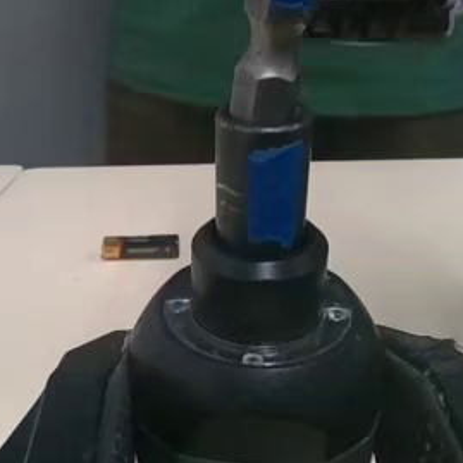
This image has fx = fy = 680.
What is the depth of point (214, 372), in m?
0.078
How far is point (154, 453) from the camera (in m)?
0.086
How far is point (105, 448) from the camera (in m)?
0.070
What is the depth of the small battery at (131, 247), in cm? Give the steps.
True span ~ 5.0 cm
Opposite edges: (102, 249), (179, 246)
Span in the image = sqrt((179 - 102)**2 + (249 - 246)**2) = 77 px
Distance = focal length * true span / span in the image = 680 * 5.0 / 77 = 44.2 cm
